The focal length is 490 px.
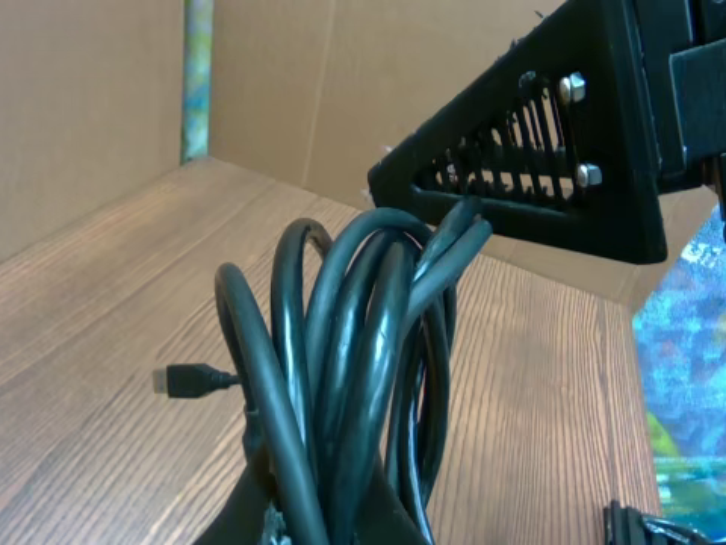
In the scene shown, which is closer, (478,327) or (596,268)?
(478,327)

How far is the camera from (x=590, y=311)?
2.572ft

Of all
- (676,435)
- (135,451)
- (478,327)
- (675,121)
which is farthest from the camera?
(676,435)

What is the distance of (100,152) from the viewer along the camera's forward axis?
681 mm

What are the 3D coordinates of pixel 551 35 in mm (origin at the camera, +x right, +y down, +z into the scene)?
(43, -55, 116)

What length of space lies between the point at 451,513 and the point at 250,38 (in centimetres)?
74.5

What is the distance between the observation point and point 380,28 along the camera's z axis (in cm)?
71.9

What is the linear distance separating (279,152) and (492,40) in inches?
15.73

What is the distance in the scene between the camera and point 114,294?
58.3cm

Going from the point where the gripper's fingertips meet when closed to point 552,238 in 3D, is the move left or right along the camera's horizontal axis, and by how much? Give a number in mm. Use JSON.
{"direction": "right", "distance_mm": 58}

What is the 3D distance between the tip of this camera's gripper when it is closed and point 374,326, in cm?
2.8

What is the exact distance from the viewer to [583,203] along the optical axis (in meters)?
0.127

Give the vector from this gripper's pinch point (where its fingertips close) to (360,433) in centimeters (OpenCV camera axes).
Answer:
(0.8, -0.8, -1.7)

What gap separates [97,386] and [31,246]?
27.0cm

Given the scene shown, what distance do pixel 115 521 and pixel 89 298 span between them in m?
0.284

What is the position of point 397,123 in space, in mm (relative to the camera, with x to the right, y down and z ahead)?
(52, -235, 782)

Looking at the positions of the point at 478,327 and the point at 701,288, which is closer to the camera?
the point at 478,327

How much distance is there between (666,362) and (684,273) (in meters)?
0.171

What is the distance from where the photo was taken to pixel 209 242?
0.712 metres

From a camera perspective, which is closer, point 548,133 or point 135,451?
point 548,133

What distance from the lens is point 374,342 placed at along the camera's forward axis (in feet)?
0.277

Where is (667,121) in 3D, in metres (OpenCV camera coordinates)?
(0.066, -0.033, 0.112)

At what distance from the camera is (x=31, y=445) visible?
0.413 meters

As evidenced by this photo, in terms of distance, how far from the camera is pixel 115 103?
673mm

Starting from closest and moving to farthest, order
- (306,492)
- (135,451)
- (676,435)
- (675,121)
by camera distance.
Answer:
(306,492), (675,121), (135,451), (676,435)

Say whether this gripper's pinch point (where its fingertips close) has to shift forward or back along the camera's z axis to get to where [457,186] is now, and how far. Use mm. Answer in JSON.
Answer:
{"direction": "forward", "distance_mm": 54}

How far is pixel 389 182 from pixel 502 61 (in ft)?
0.151
